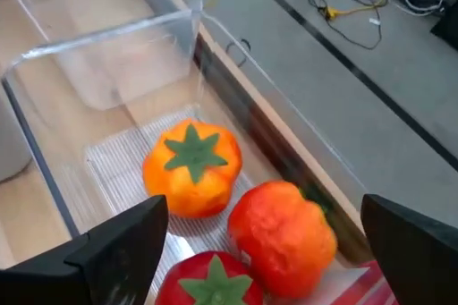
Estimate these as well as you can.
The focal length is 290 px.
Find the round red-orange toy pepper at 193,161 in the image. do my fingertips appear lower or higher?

The fingertips are lower in the image.

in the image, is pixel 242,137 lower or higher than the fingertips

Pixel 242,137 is higher in the image.

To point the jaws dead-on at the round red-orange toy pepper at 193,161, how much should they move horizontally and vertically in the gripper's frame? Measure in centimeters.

Go 4.2 cm left and 2.1 cm down.

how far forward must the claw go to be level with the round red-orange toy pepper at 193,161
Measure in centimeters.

Roughly 10.2 cm ahead of the tips.

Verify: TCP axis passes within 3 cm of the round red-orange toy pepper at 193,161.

no

